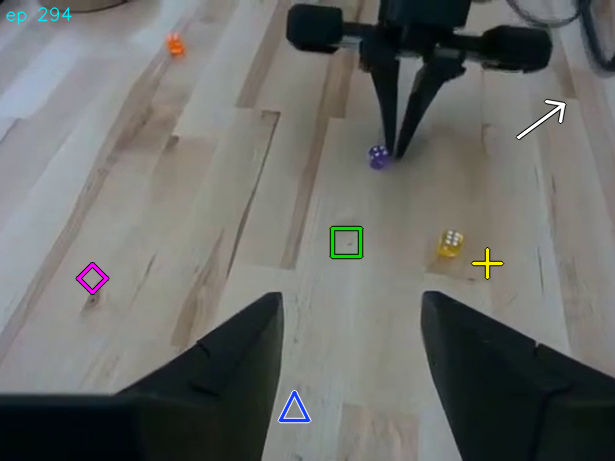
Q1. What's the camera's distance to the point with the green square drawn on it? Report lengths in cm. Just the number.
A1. 29.5

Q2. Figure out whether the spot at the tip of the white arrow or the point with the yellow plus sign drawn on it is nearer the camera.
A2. point with the yellow plus sign drawn on it

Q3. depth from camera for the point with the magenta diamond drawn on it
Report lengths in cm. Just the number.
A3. 28.4

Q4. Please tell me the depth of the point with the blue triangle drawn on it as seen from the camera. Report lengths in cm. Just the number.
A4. 23.5

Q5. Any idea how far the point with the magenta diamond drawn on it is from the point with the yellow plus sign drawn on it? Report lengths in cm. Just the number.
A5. 27.0

